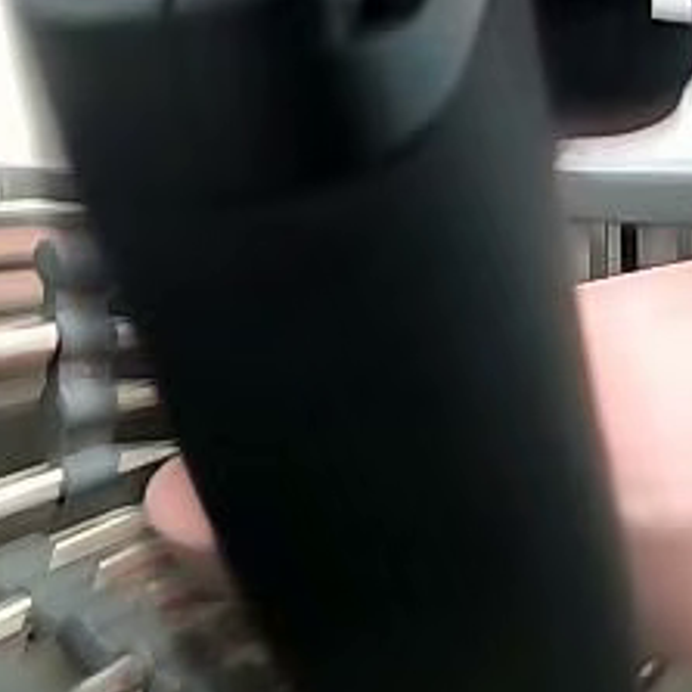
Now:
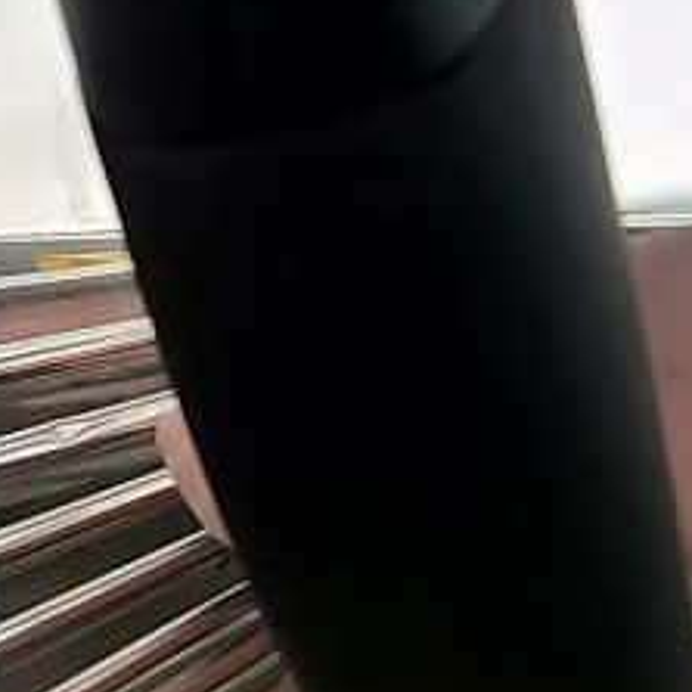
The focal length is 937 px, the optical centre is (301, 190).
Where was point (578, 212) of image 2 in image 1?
on the gripper
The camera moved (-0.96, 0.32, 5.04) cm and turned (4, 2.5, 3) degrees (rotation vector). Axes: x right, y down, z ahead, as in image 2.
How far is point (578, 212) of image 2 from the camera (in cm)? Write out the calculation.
Same point in image 1: it moves with the camera, so can't triangulate
Depth by eye ≈ 4.7 cm
